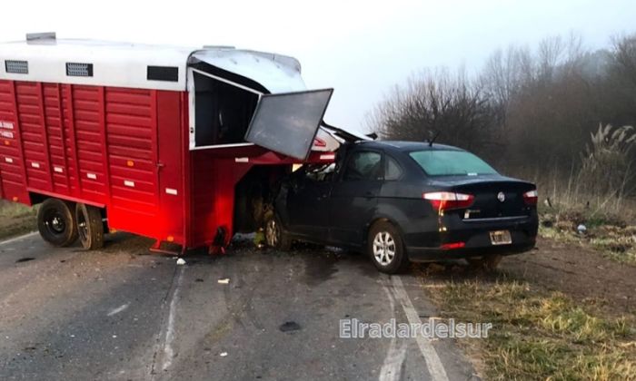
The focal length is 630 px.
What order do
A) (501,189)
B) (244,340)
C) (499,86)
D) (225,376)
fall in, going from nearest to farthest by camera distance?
(225,376), (244,340), (501,189), (499,86)

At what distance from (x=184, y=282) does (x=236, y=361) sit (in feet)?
9.88

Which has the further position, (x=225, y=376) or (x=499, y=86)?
(x=499, y=86)

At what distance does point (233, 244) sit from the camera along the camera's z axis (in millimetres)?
10477

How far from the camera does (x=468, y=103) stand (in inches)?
1414

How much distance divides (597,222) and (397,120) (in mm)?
22224

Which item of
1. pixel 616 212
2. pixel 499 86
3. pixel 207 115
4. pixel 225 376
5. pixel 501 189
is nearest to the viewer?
pixel 225 376

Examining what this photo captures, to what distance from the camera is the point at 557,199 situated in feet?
51.9

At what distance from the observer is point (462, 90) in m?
36.1

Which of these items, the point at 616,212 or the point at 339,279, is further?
the point at 616,212

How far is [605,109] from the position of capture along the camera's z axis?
40.4m

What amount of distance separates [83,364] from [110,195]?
484 cm

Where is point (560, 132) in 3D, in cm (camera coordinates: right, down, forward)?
(1632, -389, 4231)

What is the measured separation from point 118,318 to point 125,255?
3.56 m

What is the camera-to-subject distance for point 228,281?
7.86m

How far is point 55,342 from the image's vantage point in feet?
18.2

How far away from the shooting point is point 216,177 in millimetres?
9141

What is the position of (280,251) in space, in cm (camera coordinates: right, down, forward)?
(-58, 95, 972)

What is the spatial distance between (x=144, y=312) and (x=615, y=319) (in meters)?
4.60

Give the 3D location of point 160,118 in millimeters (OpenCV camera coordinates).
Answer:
(-2163, -991, 8609)

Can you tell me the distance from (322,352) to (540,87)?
4813cm

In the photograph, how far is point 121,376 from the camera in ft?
15.6
